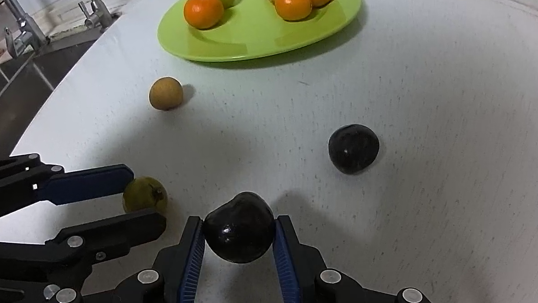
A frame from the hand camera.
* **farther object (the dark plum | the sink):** The sink.
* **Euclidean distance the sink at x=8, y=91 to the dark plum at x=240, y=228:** 681 mm.
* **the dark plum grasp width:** 29 mm.
